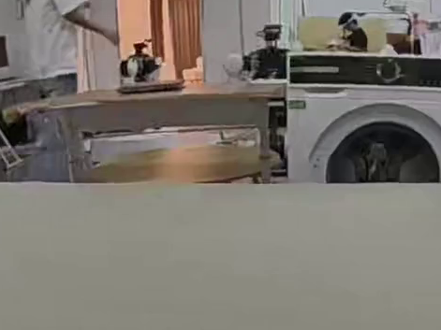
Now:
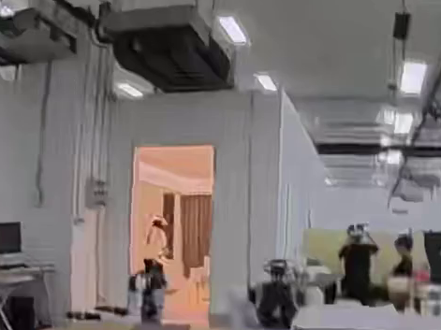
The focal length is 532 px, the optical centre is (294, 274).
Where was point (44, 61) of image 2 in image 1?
out of view
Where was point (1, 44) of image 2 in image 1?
out of view
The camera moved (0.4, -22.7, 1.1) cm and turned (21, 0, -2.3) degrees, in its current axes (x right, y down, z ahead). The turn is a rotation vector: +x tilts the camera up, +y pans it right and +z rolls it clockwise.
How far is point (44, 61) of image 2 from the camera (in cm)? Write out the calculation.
Match in image 1: out of view, so can't triangulate
Depth by eye ≈ 586.7 cm
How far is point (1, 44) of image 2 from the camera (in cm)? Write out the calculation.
Match in image 1: out of view, so can't triangulate
Depth by eye ≈ 514.2 cm
